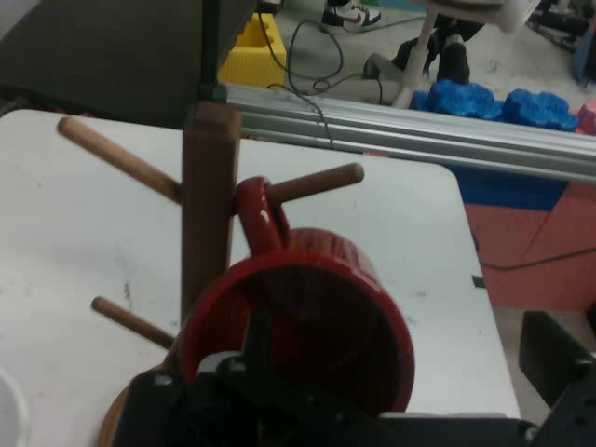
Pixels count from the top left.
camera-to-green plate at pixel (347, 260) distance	Not visible
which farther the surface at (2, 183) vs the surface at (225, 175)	The surface at (2, 183)
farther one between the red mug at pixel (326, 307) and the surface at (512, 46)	The surface at (512, 46)
